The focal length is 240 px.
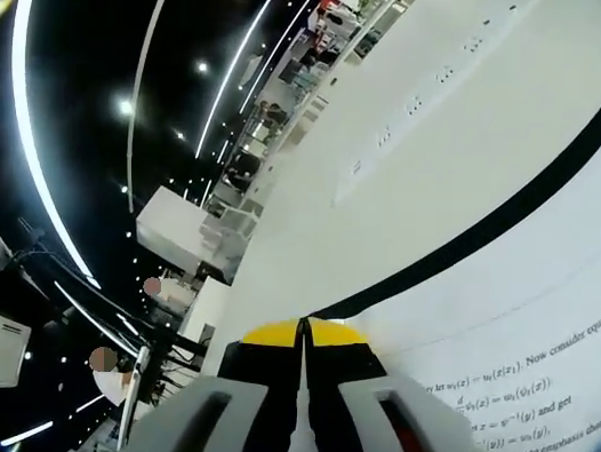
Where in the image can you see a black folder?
(519, 207)

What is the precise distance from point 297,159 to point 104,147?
3.281 m

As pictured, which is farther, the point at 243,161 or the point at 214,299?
the point at 243,161

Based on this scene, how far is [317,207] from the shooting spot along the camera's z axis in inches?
10.40

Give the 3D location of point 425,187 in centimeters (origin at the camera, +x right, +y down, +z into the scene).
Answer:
(6.5, -2.0, 11.3)

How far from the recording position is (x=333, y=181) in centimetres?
26.0

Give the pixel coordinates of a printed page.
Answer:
[545,358]

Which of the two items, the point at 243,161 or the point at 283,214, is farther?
the point at 243,161

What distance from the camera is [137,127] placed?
8.931 feet

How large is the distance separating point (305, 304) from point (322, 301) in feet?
0.077

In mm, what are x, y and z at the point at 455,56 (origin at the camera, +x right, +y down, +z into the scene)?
(125, -134, 127)

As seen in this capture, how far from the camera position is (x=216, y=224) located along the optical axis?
3.588 m

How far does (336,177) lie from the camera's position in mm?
257

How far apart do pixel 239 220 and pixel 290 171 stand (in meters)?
2.684

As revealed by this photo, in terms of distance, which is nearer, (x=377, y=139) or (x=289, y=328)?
(x=289, y=328)

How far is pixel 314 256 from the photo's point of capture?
20.2 centimetres

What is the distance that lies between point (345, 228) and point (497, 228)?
0.393ft

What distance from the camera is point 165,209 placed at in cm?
414.1

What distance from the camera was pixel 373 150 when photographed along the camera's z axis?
20.0 cm
